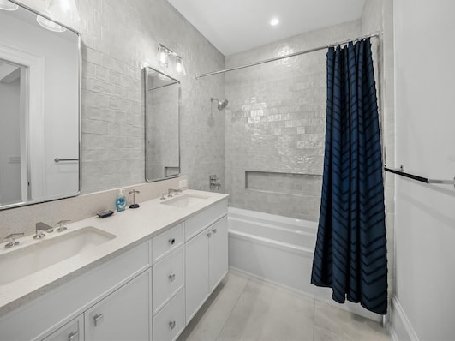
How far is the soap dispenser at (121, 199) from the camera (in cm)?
142.4
